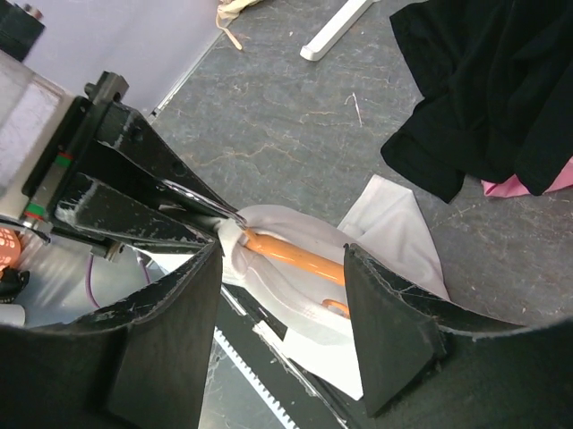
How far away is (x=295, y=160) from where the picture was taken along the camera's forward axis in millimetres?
602

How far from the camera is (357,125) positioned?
0.58 metres

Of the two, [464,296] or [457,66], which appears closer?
[464,296]

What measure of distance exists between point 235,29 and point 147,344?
0.80 meters

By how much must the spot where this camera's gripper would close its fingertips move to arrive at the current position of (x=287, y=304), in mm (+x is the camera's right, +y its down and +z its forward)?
(3, 40, 76)

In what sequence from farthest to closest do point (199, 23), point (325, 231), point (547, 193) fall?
point (199, 23), point (547, 193), point (325, 231)

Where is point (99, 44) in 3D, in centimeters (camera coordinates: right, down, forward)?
(-36.4, -33.5, 67.6)

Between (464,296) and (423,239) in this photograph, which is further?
(423,239)

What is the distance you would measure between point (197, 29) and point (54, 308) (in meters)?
0.68

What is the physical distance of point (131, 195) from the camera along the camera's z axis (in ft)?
0.62

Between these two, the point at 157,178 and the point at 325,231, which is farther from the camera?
the point at 325,231

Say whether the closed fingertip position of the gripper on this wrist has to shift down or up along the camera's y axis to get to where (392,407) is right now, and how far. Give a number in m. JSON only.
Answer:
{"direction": "down", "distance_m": 0.030}

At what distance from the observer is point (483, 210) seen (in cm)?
47.4

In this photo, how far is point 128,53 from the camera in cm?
72.1

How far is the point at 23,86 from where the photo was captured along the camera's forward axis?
0.10 metres

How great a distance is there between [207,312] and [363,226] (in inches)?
17.05

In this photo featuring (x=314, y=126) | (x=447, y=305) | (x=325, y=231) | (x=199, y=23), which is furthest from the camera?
(x=199, y=23)

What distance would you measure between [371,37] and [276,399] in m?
0.61

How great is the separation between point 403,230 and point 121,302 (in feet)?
1.52

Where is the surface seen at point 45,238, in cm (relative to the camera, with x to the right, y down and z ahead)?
(-53.7, 5.0, 77.1)

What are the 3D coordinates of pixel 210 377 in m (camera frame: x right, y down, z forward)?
(-0.119, 0.257, 0.550)

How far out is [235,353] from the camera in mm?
546

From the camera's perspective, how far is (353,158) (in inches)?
22.23

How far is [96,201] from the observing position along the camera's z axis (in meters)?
0.15

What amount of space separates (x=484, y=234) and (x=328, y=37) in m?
0.42

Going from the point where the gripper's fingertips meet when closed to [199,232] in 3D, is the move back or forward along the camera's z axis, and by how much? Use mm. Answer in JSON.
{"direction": "forward", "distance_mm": 49}

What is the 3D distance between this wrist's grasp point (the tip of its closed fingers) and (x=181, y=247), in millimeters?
86
